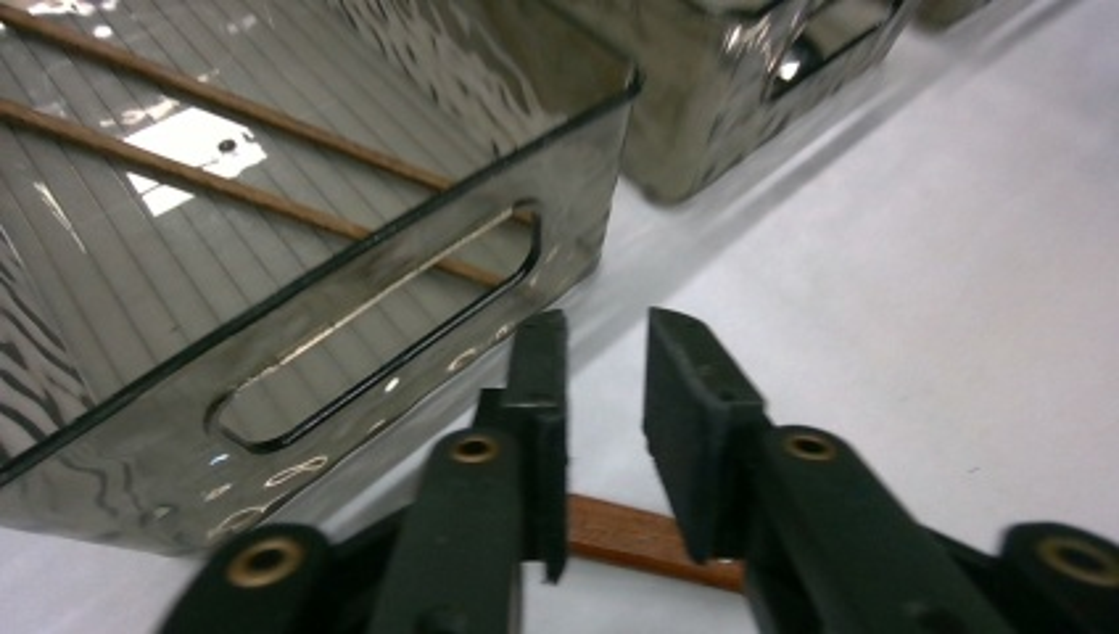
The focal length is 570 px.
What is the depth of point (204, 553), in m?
0.15
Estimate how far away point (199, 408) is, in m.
0.10
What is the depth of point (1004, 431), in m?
0.17
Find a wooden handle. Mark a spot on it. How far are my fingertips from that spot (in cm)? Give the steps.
Where the fingertips would meet: at (607, 355), depth ≈ 11.4 cm
Wooden handle: at (618, 534), depth ≈ 14.5 cm
Ahead = object depth − fingertip depth = 14.5 − 11.4 = 3.1 cm
Right of the fingertips ≈ 0.6 cm
Down from the fingertips ≈ 4.8 cm
Straight-line distance = √(ahead² + right² + down²) = √(3.1² + 0.6² + 4.8²) = 5.7 cm
